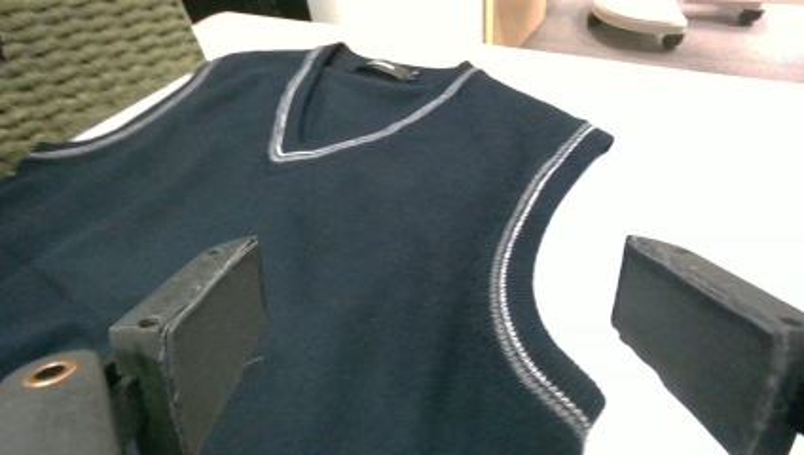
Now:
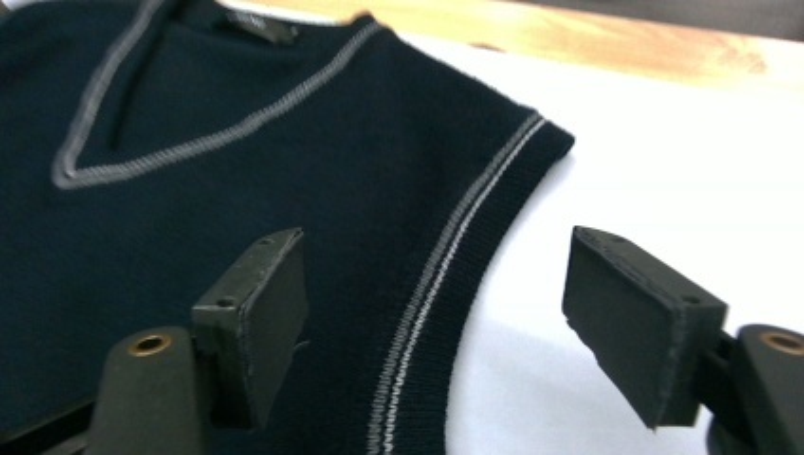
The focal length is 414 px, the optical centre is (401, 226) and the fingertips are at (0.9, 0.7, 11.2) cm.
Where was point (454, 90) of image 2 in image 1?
[530, 108]
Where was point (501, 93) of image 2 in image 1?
[563, 111]
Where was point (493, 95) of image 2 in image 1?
[558, 112]
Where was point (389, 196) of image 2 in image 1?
[490, 169]
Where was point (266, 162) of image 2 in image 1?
[406, 150]
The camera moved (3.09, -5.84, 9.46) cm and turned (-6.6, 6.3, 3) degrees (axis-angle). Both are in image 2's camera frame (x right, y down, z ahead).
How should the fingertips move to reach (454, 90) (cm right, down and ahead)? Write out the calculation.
Same point in image 1: (530, 108)
Lens distortion: small
With the camera's turn undone = (530, 108) rotated by (6.6, -6.3, -3) degrees = (478, 53)
Disparity in y = 53 - 90 = -37 px
Pixels from centre = 53 - 226 = -173 px
Depth = (focal length * move down - pixels from centre * move ahead) / disparity = (414 * (-5.84) - (-173) * 9.46) / (-37) = (-2417.76 - (-1636.58)) / (-37) = -781.18 / (-37) = 21.1 cm
Right of the camera = (x - centre x) * depth / focal length = (454 - 401) * 21.1 / 414 = 2.7 cm
Down from the camera = (y - centre y) * depth / focal length = (90 - 226) * 21.1 / 414 = -6.9 cm
Offset = (right, down, depth) - fingertips = (2.7, -6.9, 21.1) - (0.9, 0.7, 11.2) = (1.8, -7.6, 9.9) cm
Between the fingers? no
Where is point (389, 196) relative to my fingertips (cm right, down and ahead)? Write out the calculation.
Same point in image 1: (490, 169)
Lens distortion: small
With the camera's turn undone = (490, 169) rotated by (6.6, -6.3, -3) degrees = (440, 117)
Disparity in y = 117 - 196 = -79 px
Pixels from centre = 117 - 226 = -109 px
Depth = (focal length * move down - pixels from centre * move ahead) / disparity = (414 * (-5.84) - (-109) * 9.46) / (-79) = (-2417.76 - (-1031.14)) / (-79) = -1386.62 / (-79) = 17.6 cm
Right of the camera = (x - centre x) * depth / focal length = (389 - 401) * 17.6 / 414 = -0.5 cm
Down from the camera = (y - centre y) * depth / focal length = (196 - 226) * 17.6 / 414 = -1.3 cm
Offset = (right, down, depth) - fingertips = (-0.5, -1.3, 17.6) - (0.9, 0.7, 11.2) = (-1.4, -2.0, 6.4) cm
Between the fingers? no
